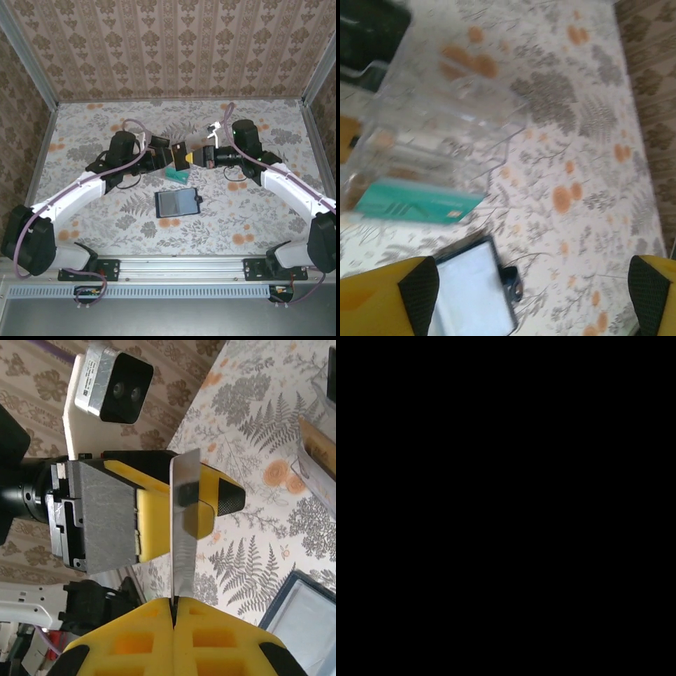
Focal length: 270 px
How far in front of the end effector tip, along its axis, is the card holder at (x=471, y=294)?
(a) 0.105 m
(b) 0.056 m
a
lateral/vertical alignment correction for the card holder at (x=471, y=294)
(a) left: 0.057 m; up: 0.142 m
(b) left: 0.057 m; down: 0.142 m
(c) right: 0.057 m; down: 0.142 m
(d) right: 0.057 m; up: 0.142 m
b
